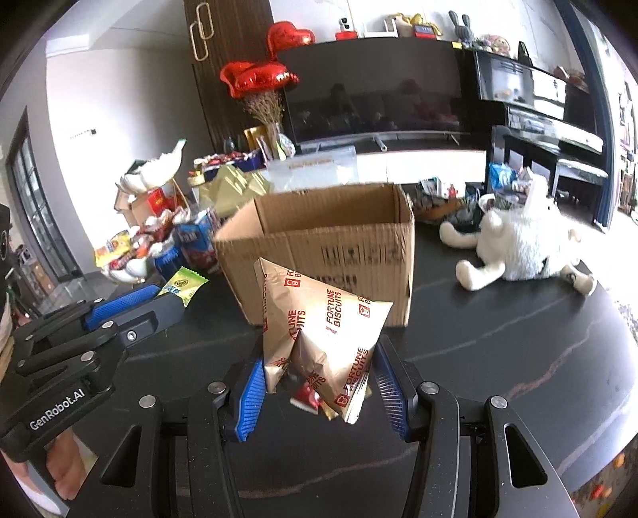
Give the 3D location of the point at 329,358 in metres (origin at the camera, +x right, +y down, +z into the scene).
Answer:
(0.002, 0.033, 0.093)

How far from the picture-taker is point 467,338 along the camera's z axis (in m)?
0.281

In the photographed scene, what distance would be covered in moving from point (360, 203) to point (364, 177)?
112.8cm

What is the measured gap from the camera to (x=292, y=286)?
0.107 m

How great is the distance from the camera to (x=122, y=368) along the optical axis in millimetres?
324

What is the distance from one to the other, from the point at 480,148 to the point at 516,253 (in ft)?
4.527

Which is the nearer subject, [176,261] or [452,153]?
[176,261]

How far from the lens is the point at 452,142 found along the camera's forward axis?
4.355 ft

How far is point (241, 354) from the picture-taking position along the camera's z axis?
1.085 ft

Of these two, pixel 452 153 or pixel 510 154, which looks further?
pixel 510 154

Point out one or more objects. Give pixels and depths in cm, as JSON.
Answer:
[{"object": "white plush toy", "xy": [522, 247], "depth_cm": 29.3}, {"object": "green packet", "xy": [184, 283], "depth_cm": 13.8}]

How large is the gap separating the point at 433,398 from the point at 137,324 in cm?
13.4

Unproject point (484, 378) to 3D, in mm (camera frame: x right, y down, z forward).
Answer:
(196, 127, 231)

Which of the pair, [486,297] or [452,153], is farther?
[452,153]

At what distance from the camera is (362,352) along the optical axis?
0.101 metres

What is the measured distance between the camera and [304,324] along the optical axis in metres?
0.094

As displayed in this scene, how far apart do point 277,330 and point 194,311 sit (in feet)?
1.313

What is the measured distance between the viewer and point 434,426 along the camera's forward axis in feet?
0.182
